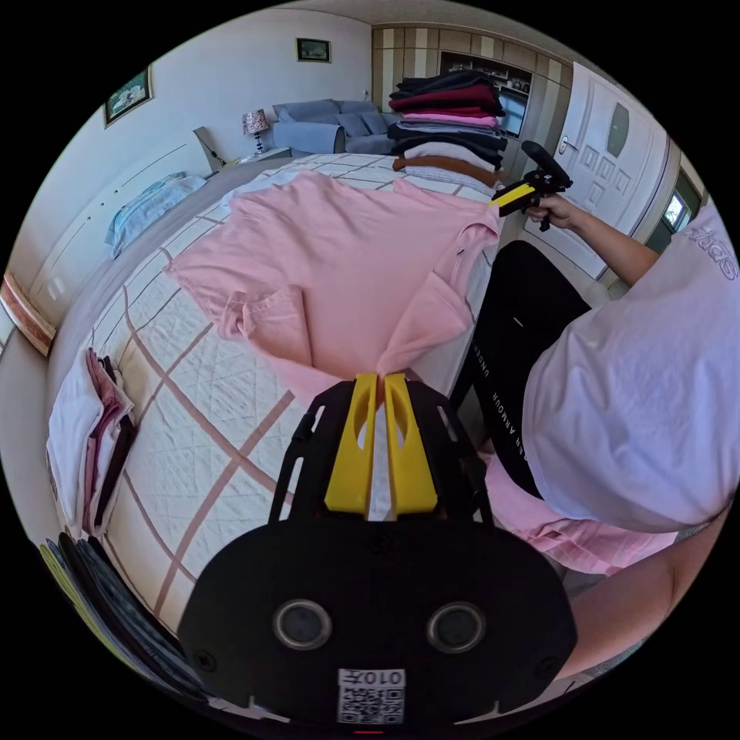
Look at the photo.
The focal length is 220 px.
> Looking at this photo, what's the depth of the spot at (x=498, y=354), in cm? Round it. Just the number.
47
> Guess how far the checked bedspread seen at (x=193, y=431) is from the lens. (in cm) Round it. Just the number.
25
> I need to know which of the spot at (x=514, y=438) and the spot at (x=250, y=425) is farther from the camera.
spot at (x=514, y=438)
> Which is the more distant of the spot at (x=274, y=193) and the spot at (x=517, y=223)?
spot at (x=517, y=223)
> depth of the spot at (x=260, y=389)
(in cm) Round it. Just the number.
28
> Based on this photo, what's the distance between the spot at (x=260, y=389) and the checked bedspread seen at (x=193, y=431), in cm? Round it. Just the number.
13
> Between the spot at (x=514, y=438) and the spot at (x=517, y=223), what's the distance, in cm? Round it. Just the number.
309
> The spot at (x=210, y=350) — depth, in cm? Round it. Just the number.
31
